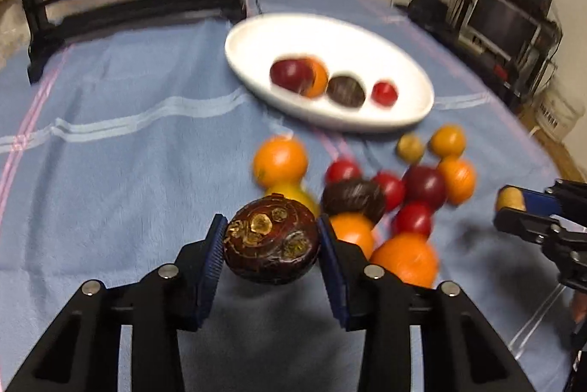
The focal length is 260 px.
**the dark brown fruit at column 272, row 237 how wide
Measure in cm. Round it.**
approx. 4 cm

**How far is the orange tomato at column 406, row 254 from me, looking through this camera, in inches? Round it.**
approx. 5 in

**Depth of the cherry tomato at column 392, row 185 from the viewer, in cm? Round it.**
approx. 18 cm

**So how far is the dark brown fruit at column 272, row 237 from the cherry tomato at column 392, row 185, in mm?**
approx. 116 mm

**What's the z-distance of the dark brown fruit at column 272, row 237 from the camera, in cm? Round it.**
approx. 10 cm

